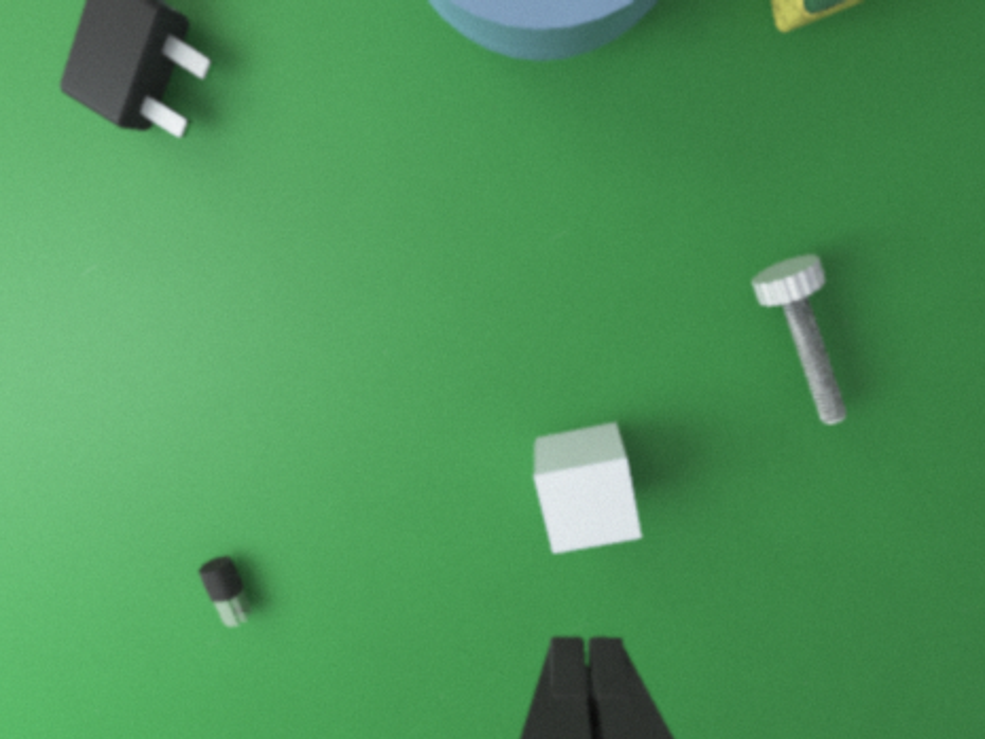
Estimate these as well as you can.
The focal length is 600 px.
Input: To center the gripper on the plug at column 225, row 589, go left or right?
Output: Left
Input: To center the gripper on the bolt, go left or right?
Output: Right
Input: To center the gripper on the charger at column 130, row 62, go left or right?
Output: Left
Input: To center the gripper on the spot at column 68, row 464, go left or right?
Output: Left
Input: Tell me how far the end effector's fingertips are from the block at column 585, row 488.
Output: 10.8 centimetres
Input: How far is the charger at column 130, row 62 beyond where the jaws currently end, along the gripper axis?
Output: 12.8 centimetres
